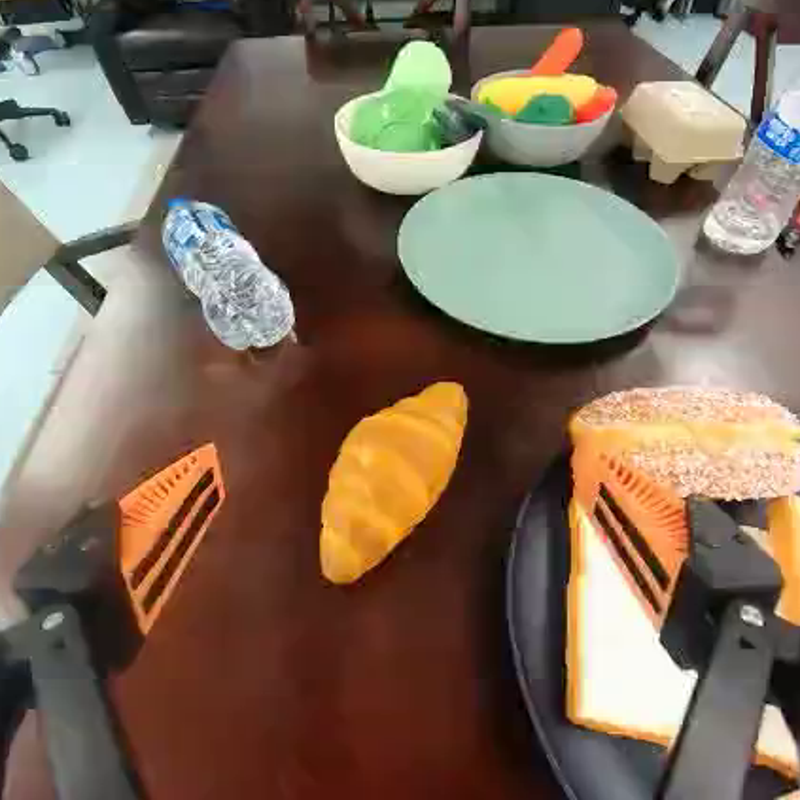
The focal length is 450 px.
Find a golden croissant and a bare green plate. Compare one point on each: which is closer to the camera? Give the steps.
Golden croissant: at (392, 485), depth ≈ 24.4 cm
Bare green plate: at (539, 258), depth ≈ 42.4 cm
Compare the depths: 24.4 < 42.4
Closer: golden croissant
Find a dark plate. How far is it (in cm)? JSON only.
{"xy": [536, 649], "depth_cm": 22.1}
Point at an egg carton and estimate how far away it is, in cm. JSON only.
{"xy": [683, 127], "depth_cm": 47.9}
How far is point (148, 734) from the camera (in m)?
0.21
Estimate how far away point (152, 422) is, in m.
0.32
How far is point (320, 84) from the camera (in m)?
0.72
